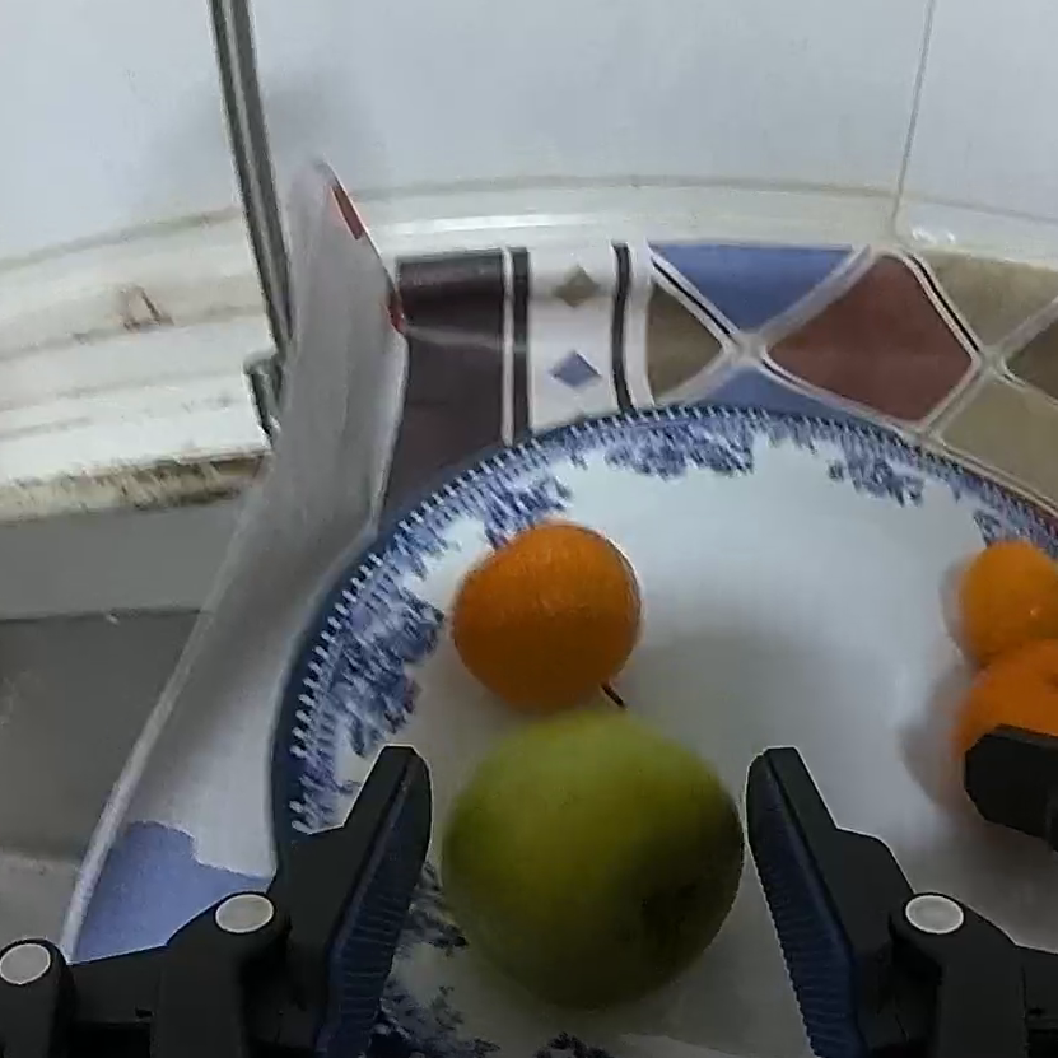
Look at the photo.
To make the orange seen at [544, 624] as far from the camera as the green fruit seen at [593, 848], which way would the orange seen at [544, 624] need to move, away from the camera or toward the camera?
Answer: toward the camera
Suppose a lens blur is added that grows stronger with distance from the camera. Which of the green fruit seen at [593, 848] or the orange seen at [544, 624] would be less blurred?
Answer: the green fruit
